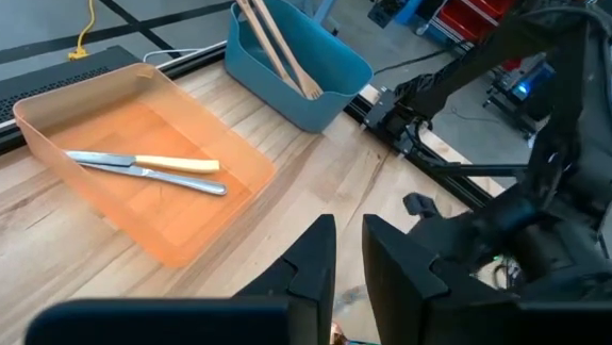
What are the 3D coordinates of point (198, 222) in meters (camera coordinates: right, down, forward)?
(-0.141, 0.065, 0.459)

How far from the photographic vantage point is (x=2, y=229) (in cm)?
35.9

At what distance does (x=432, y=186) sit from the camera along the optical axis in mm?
758

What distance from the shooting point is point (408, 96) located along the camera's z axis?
27.52 inches

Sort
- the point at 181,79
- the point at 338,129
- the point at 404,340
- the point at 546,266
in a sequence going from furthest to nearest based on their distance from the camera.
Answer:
the point at 338,129 > the point at 181,79 > the point at 546,266 > the point at 404,340

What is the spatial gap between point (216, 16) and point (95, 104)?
221.3 centimetres

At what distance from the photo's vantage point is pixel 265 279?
6.6 centimetres

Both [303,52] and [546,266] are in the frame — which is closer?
[546,266]

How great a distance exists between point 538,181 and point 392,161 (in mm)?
430

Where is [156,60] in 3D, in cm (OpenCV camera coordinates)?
(-80.3, -60.7, 187.9)

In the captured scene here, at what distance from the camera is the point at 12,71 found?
4.777 ft

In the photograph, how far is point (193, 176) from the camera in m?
0.50

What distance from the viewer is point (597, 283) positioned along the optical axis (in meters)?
0.27

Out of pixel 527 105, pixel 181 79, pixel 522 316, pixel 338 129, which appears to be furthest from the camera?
pixel 527 105

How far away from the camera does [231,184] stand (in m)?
0.52

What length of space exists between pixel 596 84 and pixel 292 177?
1.372 ft

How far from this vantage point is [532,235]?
0.31 meters

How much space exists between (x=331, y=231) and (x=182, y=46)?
2.23 m

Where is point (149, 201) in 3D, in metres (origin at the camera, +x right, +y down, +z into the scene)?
(-0.200, 0.037, 0.447)

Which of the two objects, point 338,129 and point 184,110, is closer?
point 184,110

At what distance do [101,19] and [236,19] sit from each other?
65.67 inches

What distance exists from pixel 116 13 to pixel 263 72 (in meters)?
1.82

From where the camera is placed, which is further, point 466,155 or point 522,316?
point 466,155
